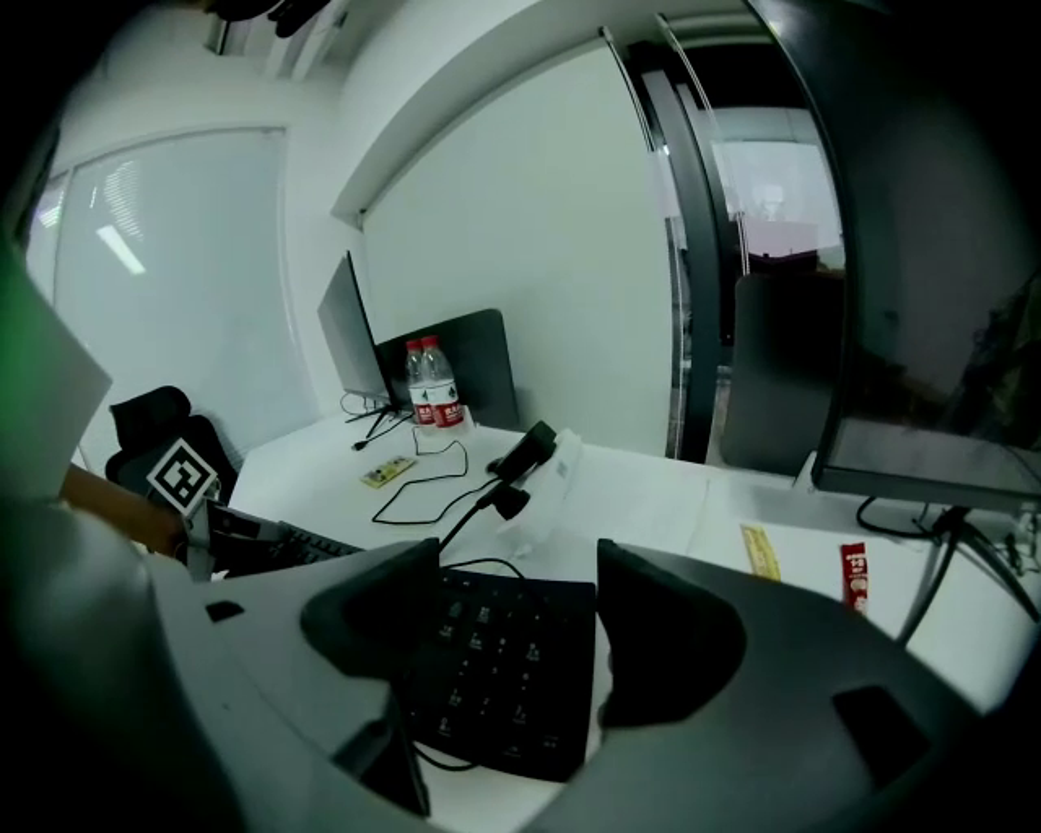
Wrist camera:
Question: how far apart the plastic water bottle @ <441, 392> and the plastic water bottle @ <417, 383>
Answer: About 71 mm apart.

